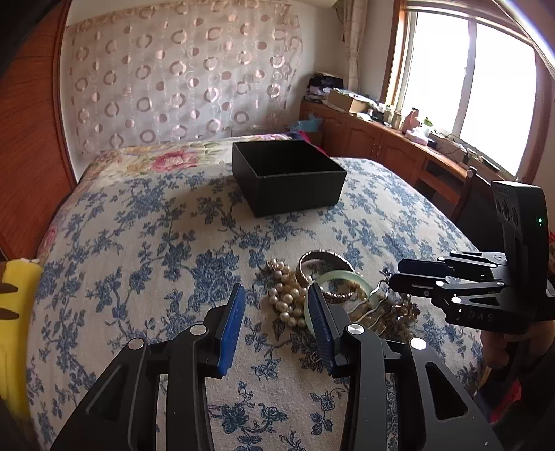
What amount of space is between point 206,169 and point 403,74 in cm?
212.9

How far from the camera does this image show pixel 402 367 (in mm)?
58

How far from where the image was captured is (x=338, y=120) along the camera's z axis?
162.4 cm

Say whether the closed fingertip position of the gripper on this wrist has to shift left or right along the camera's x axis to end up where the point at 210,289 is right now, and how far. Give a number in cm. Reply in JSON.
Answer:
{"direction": "left", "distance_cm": 6.0}

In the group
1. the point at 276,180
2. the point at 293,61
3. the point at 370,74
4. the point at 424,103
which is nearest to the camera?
the point at 276,180

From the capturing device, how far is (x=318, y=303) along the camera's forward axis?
3.84 inches

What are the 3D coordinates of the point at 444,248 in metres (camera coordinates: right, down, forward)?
(0.265, 0.020, 0.262)

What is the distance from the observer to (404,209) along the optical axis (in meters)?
0.328

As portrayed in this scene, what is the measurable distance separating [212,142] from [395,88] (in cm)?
173.9

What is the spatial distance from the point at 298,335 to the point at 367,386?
11.8 centimetres

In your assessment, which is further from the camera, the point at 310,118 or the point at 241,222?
the point at 310,118

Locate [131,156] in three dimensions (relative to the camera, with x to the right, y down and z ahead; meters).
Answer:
(-0.873, -0.479, 0.997)

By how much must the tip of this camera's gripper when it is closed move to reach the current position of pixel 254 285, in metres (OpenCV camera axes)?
(-0.021, 0.010, 0.060)

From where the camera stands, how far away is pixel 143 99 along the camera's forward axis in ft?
4.352

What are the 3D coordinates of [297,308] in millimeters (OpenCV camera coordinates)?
(17, 60, 169)

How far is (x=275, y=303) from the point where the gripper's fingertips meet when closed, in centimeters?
4.9

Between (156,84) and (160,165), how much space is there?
1106 mm

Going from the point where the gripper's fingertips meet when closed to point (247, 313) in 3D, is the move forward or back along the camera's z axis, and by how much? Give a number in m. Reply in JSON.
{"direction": "forward", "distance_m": 0.039}

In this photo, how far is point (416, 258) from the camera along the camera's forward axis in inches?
9.46

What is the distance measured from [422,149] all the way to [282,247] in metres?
1.314

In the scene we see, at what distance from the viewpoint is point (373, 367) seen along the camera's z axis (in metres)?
0.054

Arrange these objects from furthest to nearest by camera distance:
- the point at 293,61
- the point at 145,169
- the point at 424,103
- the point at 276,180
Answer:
1. the point at 293,61
2. the point at 424,103
3. the point at 145,169
4. the point at 276,180

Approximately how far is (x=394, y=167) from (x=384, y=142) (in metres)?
0.202

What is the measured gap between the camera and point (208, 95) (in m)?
1.592

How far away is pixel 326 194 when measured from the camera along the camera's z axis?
11.02 inches
